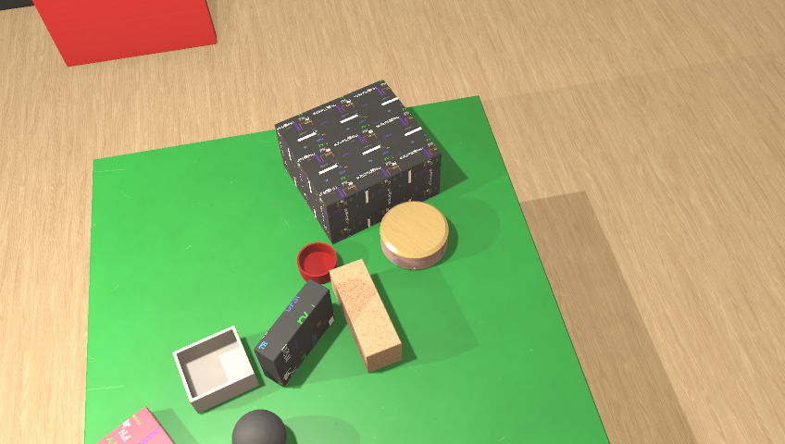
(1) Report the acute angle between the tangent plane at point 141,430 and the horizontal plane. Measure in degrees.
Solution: ~0 degrees
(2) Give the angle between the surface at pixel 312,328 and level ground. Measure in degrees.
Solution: ~90 degrees
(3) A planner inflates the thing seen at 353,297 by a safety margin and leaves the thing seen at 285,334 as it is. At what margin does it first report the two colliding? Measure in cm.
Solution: ~1.1 cm
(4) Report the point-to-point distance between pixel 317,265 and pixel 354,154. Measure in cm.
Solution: ~14.5 cm
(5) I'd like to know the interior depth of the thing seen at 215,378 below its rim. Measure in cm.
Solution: ~3.1 cm
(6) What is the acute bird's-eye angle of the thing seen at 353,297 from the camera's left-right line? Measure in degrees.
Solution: ~67 degrees
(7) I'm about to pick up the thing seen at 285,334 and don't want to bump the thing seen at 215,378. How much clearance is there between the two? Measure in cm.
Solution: ~0.9 cm
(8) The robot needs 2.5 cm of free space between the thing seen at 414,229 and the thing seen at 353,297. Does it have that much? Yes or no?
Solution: yes
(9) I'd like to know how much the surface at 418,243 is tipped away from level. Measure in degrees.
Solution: ~0 degrees
